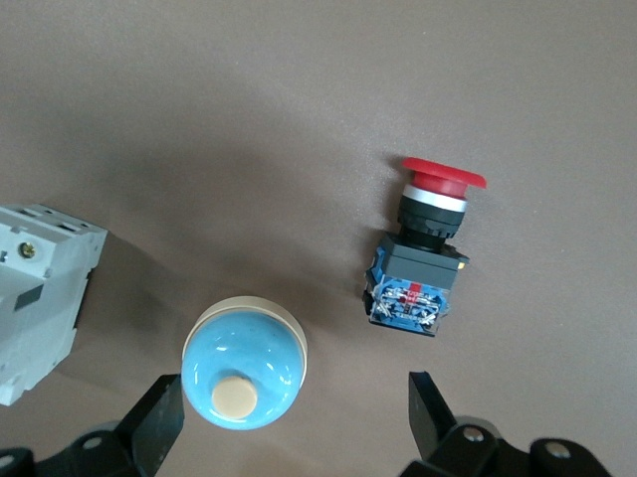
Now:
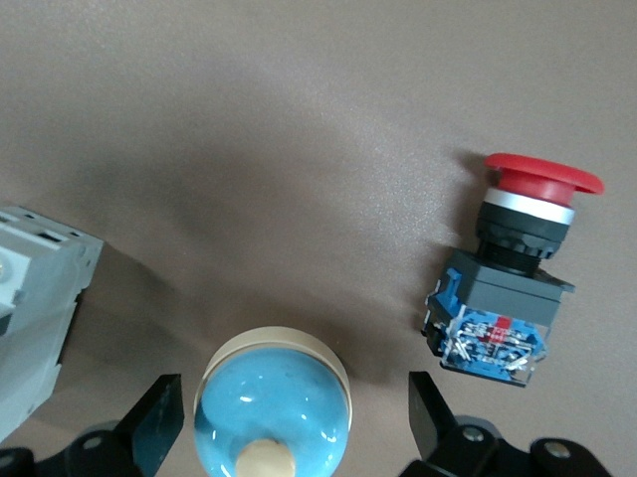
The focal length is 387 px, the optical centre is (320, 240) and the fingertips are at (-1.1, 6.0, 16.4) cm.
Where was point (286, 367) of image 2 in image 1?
[252, 325]
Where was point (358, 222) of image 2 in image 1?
[309, 211]
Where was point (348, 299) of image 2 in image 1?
[303, 273]
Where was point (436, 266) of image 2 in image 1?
[372, 246]
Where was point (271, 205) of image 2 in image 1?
[240, 199]
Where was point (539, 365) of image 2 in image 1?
[444, 319]
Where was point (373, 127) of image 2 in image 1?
[324, 134]
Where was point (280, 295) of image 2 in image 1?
[248, 270]
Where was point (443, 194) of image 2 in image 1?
[375, 188]
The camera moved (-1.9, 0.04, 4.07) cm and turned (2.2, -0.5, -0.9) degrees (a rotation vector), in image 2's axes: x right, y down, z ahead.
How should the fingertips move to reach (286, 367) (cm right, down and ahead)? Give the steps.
Match in image 1: (252, 325)
Lens distortion: small
With the camera's turn undone = (252, 325) rotated by (-2.2, 0.5, 0.9) degrees = (253, 340)
Parallax in x = 253 - 286 = -33 px
Pixels from centre = 253 - 320 = -67 px
Depth = (focal length * move right - pixels from centre * move ahead) / parallax = (387 * (-1.9) - (-67) * 4.07) / (-33) = (-735.3 - (-272.69)) / (-33) = -462.61 / (-33) = 14.0 cm
Right of the camera = (x - centre x) * depth / focal length = (286 - 320) * 14.0 / 387 = -1.2 cm
Down from the camera = (y - centre y) * depth / focal length = (367 - 240) * 14.0 / 387 = 4.6 cm
Offset = (right, down, depth) - fingertips = (-1.2, 4.6, 14.0) - (-1.1, 6.0, 16.4) = (-0.1, -1.4, -2.4) cm
Would closing now pinch that exact spot? maybe
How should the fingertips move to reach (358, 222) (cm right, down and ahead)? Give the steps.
Match in image 1: (309, 211)
Lens distortion: small
With the camera's turn undone = (309, 211) rotated by (-2.2, 0.5, 0.9) degrees = (313, 226)
Parallax in x = 313 - 358 = -45 px
Pixels from centre = 313 - 320 = -7 px
Depth = (focal length * move right - pixels from centre * move ahead) / parallax = (387 * (-1.9) - (-7) * 4.07) / (-45) = (-735.3 - (-28.49)) / (-45) = -706.81 / (-45) = 15.7 cm
Right of the camera = (x - centre x) * depth / focal length = (358 - 320) * 15.7 / 387 = 1.5 cm
Down from the camera = (y - centre y) * depth / focal length = (222 - 240) * 15.7 / 387 = -0.7 cm
Offset = (right, down, depth) - fingertips = (1.5, -0.7, 15.7) - (-1.1, 6.0, 16.4) = (2.6, -6.7, -0.7) cm
Would closing now pinch that exact spot? no
